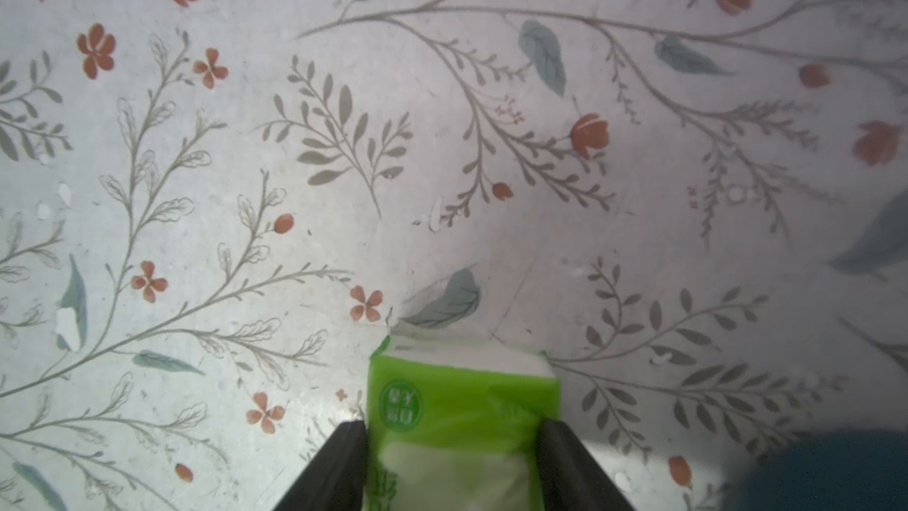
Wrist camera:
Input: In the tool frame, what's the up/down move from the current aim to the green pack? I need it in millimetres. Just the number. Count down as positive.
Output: 7
